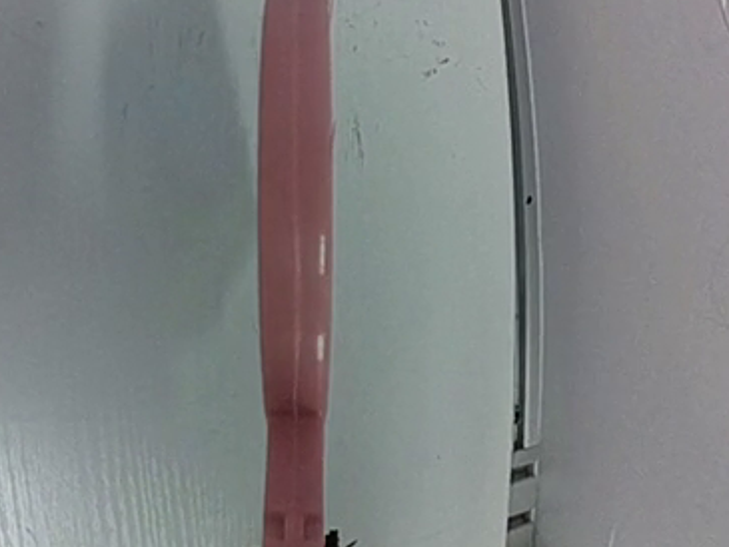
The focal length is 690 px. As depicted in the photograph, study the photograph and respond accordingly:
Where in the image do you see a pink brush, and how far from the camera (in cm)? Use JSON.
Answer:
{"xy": [296, 262], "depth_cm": 8.7}

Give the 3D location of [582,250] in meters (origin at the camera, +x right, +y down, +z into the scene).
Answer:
(0.115, -0.011, 0.351)

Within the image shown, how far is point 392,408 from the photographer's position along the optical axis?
0.30 meters

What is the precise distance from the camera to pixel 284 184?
87mm

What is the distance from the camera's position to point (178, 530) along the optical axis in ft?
0.83

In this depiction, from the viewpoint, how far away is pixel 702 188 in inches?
11.44

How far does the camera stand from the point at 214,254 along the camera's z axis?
0.848 feet

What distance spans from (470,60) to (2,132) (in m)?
0.22

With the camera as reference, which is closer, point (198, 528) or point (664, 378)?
point (198, 528)

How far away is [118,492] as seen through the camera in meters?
0.24

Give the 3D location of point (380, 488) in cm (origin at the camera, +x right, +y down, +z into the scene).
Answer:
(0.8, 9.7, 30.2)

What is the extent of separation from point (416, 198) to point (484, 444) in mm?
127

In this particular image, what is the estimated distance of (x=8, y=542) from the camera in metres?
0.22

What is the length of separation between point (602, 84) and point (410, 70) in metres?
0.10

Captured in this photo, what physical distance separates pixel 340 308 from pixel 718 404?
18.1 cm

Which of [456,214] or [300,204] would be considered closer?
[300,204]

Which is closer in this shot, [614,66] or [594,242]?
[614,66]

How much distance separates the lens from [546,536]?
14.98 inches
